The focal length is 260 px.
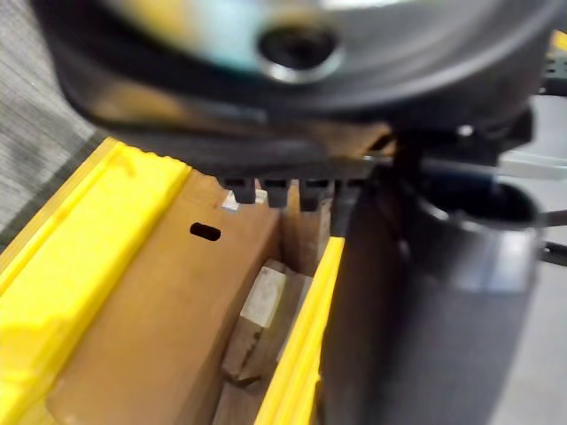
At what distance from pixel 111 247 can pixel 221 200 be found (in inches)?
9.12

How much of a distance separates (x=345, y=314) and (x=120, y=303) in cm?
59.2

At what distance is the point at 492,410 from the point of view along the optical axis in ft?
0.167

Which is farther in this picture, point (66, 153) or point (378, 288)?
point (66, 153)

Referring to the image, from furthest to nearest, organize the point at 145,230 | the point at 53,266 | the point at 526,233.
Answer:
the point at 145,230
the point at 53,266
the point at 526,233

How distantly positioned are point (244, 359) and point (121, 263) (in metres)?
0.316

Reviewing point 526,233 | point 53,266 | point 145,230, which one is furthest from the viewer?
point 145,230

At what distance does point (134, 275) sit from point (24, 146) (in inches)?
13.63

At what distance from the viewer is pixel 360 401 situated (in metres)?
0.058

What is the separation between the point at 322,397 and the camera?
7.6 centimetres

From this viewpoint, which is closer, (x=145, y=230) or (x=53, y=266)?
(x=53, y=266)

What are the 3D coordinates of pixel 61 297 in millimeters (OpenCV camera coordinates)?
(-413, 123, 465)

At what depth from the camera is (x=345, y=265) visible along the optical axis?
6.4 cm

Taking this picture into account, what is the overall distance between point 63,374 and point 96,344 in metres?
0.085

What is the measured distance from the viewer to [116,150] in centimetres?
47.6

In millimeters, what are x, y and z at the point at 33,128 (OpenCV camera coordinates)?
(-535, -202, 531)

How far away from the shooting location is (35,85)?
51.4 centimetres

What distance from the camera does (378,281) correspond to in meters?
0.052

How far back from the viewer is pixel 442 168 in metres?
0.049

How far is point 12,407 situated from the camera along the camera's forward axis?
1.422 feet

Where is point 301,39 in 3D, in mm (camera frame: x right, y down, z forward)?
(1, -30, 42)

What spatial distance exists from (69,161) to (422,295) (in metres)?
0.794

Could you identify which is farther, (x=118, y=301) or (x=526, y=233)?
(x=118, y=301)
